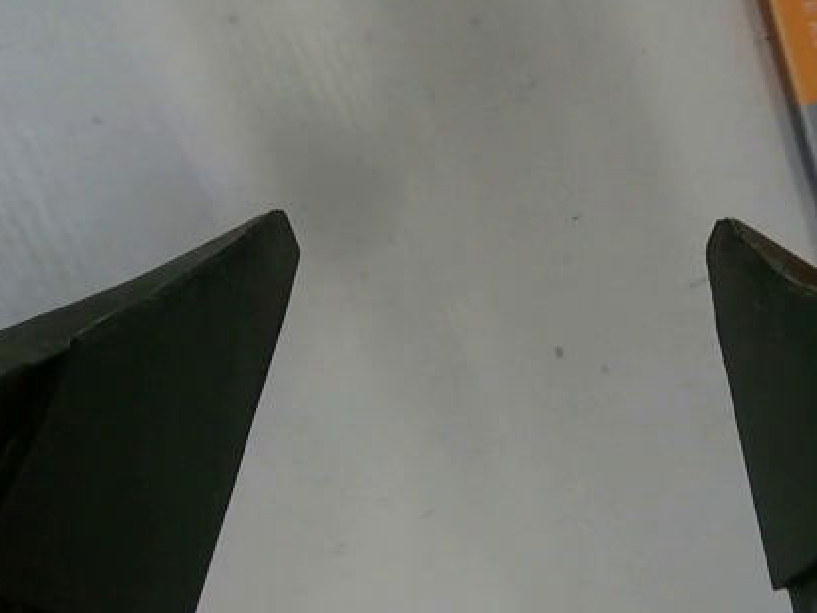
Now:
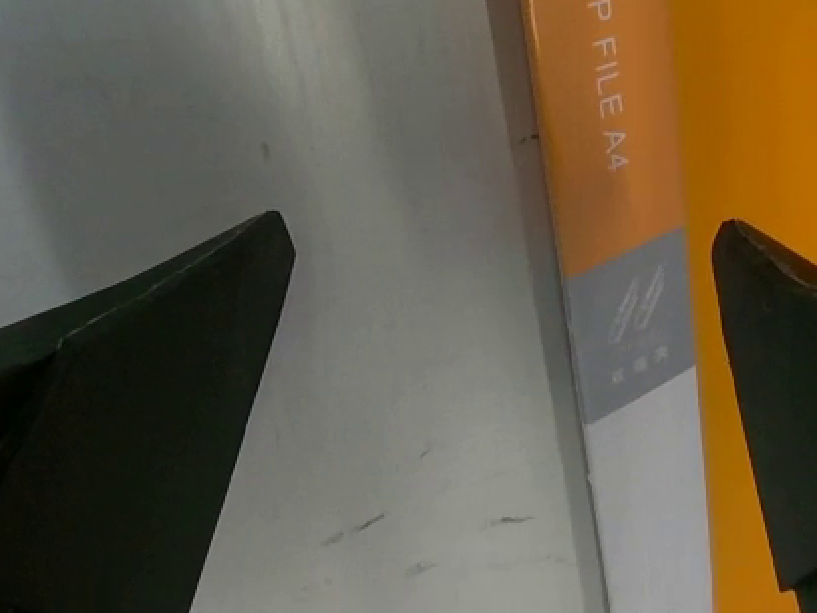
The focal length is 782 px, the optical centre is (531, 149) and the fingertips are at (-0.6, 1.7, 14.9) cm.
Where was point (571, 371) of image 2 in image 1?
[812, 166]
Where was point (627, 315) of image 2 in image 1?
out of view
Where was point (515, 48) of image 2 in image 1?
out of view
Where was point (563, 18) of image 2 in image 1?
out of view
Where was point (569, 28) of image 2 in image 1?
out of view
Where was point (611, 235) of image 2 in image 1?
out of view
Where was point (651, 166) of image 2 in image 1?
out of view
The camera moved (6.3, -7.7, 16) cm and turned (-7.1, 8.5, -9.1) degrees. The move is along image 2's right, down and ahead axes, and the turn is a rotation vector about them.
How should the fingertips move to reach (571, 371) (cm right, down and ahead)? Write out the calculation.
In image 1: (812, 166)
Lens distortion: small
Without the rotation = (812, 166) rotated by (7.1, -8.5, 9.1) degrees = (689, 104)
Parallax in y = 104 − 371 = -267 px
Pixels from centre = 104 − 149 = -45 px
Depth = (focal length × move down − pixels from centre × move ahead) ÷ parallax = (782 × (-7.7) − (-45) × 16) ÷ (-267) = (-6021.4 − (-720)) ÷ (-267) = -5301.4 ÷ (-267) = 19.9 cm
Right of the camera = (x − centre x) × depth ÷ focal length = (571 − 531) × 19.9 ÷ 782 = 1.0 cm
Down from the camera = (y − centre y) × depth ÷ focal length = (371 − 149) × 19.9 ÷ 782 = 5.6 cm
Offset = (right, down, depth) − fingertips = (1.0, 5.6, 19.9) − (-0.6, 1.7, 14.9) = (1.6, 3.9, 5.0) cm
Between the fingers? no
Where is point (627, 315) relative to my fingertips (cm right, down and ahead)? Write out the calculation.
In image 1: out of view, so can't triangulate
Estimated depth ≈ 20.7 cm
Right of the camera = (x − centre x) × depth ÷ focal length = (627 − 531) × 20.7 ÷ 782 = 2.5 cm
Down from the camera = (y − centre y) × depth ÷ focal length = (315 − 149) × 20.7 ÷ 782 = 4.4 cm
Offset = (right, down, depth) − fingertips = (2.5, 4.4, 20.7) − (-0.6, 1.7, 14.9) = (3.1, 2.7, 5.8) cm
Between the fingers? no
